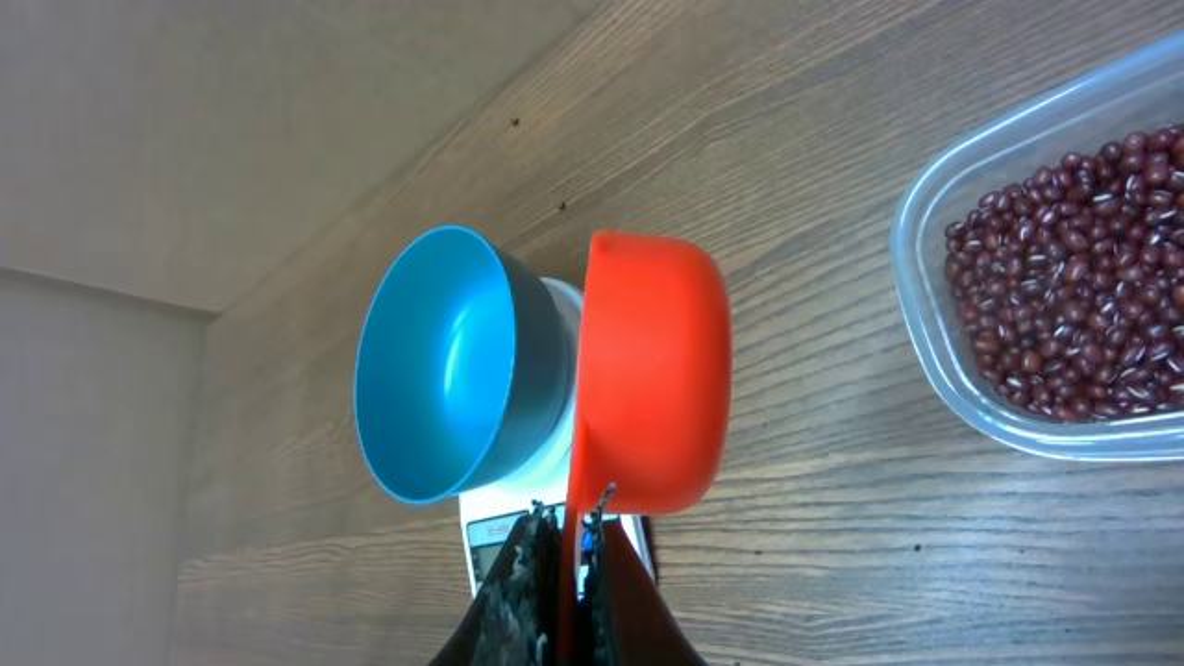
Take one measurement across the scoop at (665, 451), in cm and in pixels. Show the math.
Actual span ≈ 2.7 cm
Endpoints: (574, 444), (720, 456)
Span in pixels = √((720 - 574)² + (456 - 444)²) = 146 px
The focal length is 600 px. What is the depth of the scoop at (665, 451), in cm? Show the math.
Distance from the camera = focal length × actual span / span in pixels = 600 × 2.7 / 146 = 11.1 cm
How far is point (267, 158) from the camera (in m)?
0.602
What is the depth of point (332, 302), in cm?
69.2
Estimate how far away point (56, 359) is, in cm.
81.0
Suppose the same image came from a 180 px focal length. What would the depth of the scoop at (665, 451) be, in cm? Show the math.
Distance from the camera = focal length × actual span / span in pixels = 180 × 2.7 / 146 = 3.3 cm
